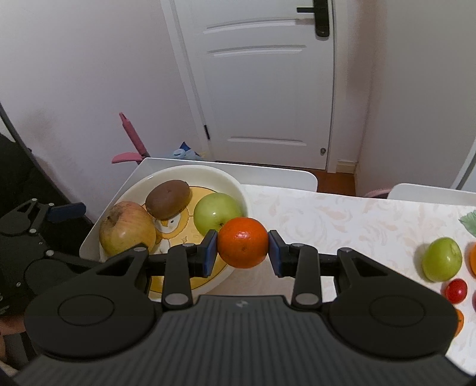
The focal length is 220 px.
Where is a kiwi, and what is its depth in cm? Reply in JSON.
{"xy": [167, 198], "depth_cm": 27.1}
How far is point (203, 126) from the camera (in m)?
1.371
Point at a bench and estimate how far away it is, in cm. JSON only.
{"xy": [342, 216], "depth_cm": 25.7}
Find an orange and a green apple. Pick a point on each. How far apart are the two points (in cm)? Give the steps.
Orange: at (242, 242), depth ≈ 12.3 cm
Green apple: at (217, 212), depth ≈ 22.9 cm
Gap in the image plane ≈ 2.5 cm
Depth gap = 22.9 − 12.3 = 10.6 cm
Total distance = √(gap in the image plane² + depth gap²) = √(2.5² + 10.6²) = 10.9 cm
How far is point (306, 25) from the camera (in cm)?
77.5
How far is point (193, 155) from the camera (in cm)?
92.6
